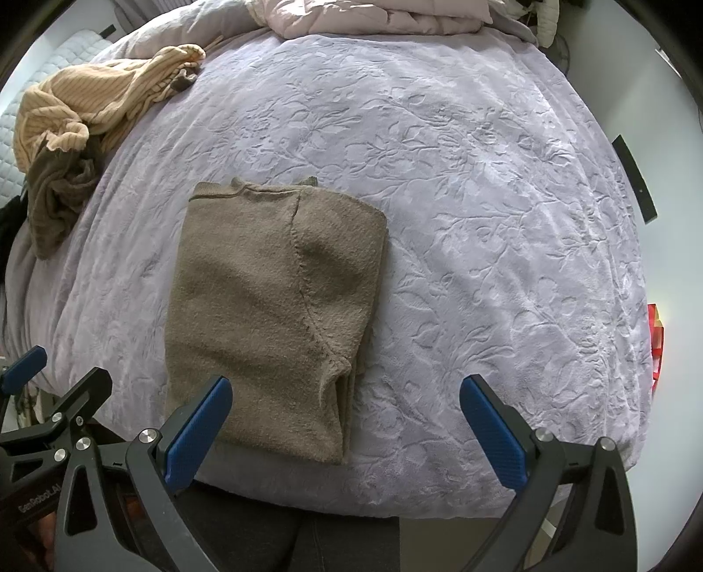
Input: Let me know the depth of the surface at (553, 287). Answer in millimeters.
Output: 238
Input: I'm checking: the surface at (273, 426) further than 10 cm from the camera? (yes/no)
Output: Yes.
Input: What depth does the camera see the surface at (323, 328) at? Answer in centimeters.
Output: 23.1
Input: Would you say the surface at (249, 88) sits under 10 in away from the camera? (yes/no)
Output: No.
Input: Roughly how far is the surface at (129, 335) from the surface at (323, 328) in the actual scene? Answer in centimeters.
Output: 28.6
